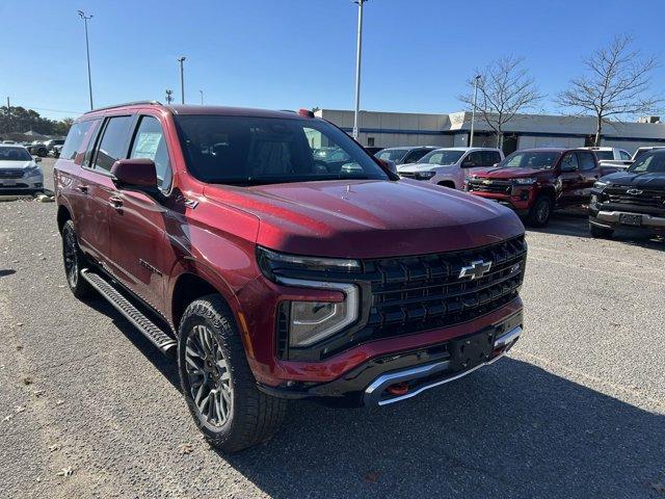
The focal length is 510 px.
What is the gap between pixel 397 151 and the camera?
1858 cm

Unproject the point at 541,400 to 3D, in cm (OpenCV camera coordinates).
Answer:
(146, 106, 359)

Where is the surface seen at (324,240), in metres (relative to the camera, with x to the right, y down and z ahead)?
(-0.04, -0.04, 2.33)

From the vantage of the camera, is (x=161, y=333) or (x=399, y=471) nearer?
(x=399, y=471)

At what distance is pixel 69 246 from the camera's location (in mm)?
5742

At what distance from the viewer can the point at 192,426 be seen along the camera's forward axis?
3215 mm

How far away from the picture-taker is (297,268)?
2.34 m

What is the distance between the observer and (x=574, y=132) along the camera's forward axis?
49.2 metres

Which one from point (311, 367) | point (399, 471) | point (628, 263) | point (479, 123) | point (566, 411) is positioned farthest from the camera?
point (479, 123)

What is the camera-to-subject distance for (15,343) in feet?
14.7

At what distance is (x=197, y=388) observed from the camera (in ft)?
10.1

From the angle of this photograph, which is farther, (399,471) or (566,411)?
(566,411)

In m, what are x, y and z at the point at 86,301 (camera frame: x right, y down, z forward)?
(-2.69, 0.57, 5.61)

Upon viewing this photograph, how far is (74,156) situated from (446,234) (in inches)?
180

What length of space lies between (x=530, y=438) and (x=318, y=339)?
5.45ft

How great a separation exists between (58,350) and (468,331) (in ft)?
11.3

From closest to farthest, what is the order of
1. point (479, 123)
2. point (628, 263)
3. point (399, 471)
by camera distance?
point (399, 471)
point (628, 263)
point (479, 123)

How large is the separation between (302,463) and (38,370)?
94.0 inches

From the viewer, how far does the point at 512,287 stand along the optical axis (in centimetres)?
316

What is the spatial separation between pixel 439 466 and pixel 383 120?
155 feet

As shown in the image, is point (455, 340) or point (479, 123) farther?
point (479, 123)

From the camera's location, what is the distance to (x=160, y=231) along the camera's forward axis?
10.7ft

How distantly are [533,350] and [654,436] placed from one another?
133 centimetres
